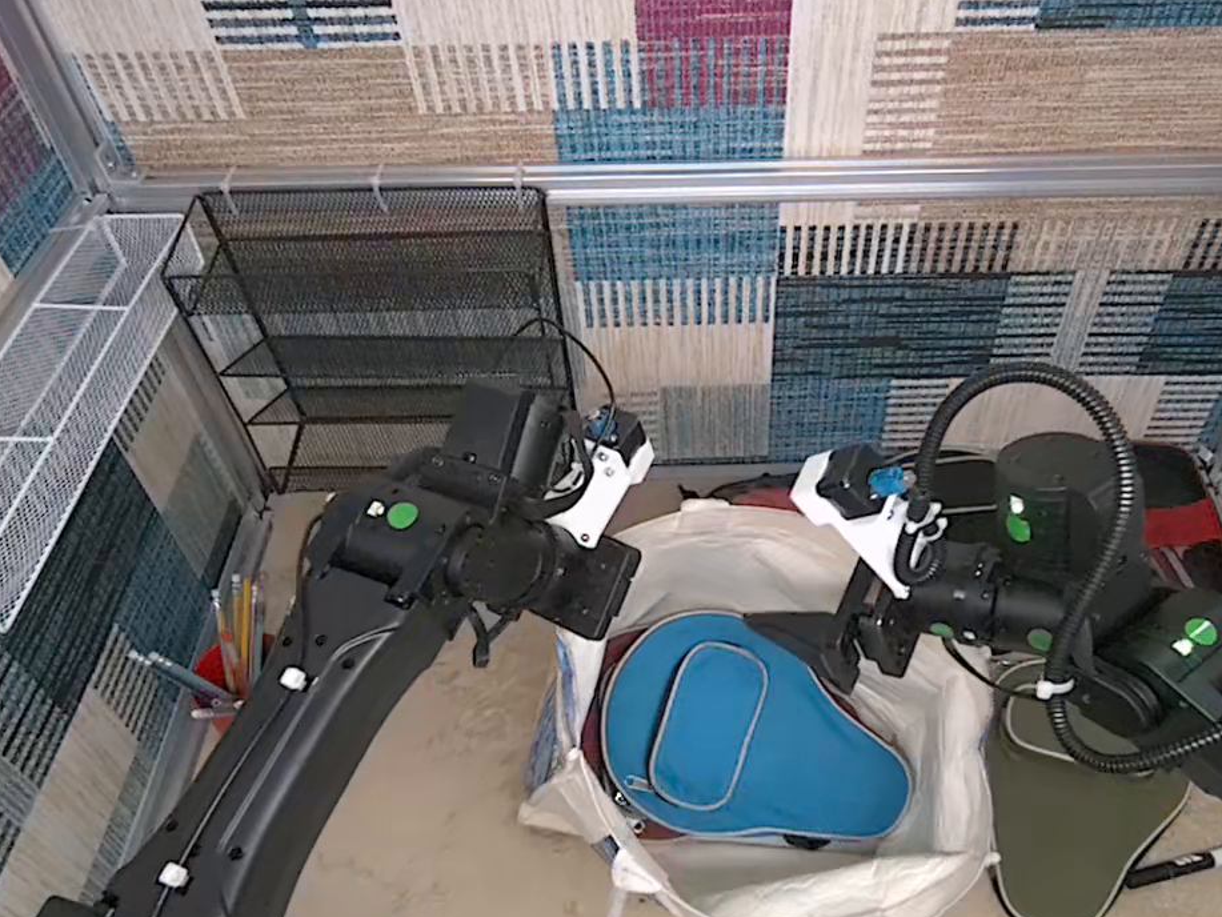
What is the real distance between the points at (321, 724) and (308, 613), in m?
0.056
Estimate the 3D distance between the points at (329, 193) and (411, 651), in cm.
63.1
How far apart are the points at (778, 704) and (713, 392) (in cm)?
44.2
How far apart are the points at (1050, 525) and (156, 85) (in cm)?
85.8
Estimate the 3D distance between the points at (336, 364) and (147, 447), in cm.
21.2
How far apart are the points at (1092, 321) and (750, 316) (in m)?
0.381
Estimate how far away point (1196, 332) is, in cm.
113.6
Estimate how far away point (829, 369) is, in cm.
116.9
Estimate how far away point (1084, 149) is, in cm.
96.6
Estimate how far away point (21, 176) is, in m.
0.858
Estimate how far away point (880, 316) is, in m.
1.114
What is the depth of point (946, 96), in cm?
91.6
